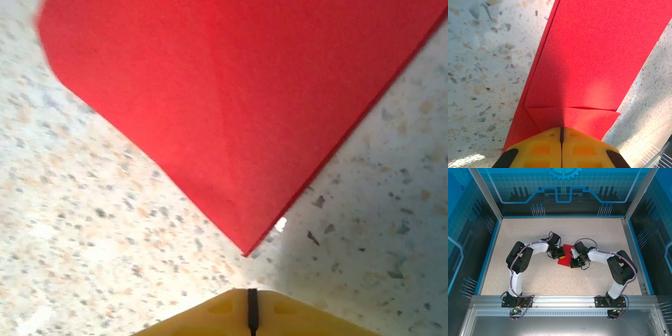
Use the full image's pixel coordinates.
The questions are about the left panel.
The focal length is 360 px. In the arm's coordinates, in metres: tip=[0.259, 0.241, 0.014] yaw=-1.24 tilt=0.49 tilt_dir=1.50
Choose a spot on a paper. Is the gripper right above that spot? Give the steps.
Paper: pixel (239, 70)
Where the gripper would land: (271, 287)
Gap right in the image ≈ -0.008 m
Gap up in the image ≈ 0.060 m
Image right, in the arm's axes = (cos(yaw), sin(yaw)) = (cos(-1.24), sin(-1.24)) = (0.325, -0.946)
Image up, in the arm's axes = (-sin(yaw), cos(yaw)) = (0.946, 0.325)
Move = gap right * image right + gap up * image up = -0.008 * (0.325, -0.946) + 0.060 * (0.946, 0.325) = (0.054, 0.027) m
Goal = tip + move = (0.259, 0.241) + (0.054, 0.027) = (0.313, 0.268) m
Length of the move = sqrt(0.054^2 + 0.027^2) = 0.060 m
Lined up (within 0.02 m)? 0.060 >= 0.02, so no
